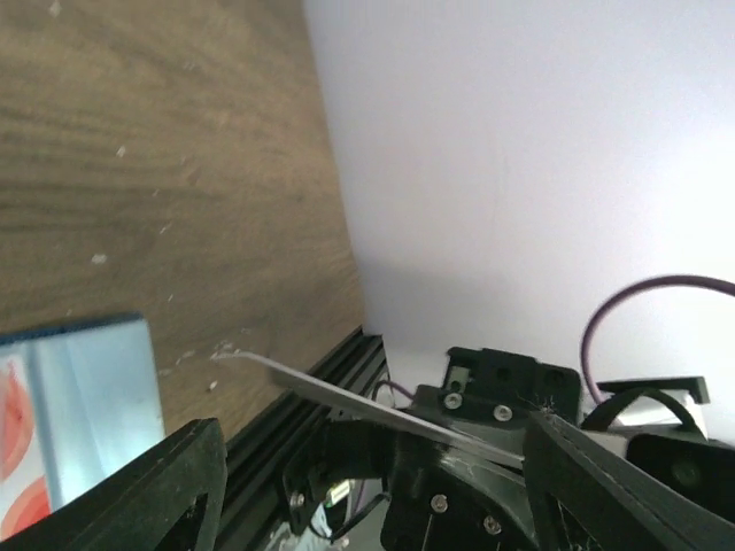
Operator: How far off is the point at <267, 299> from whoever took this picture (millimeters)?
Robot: approximately 446 mm
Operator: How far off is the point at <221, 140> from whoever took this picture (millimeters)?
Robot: approximately 414 mm
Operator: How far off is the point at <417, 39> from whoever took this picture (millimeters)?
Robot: approximately 701 mm
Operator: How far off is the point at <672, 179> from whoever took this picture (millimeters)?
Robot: approximately 634 mm
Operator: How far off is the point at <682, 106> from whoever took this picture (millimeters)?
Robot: approximately 619 mm
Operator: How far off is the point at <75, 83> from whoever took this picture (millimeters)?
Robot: approximately 271 mm
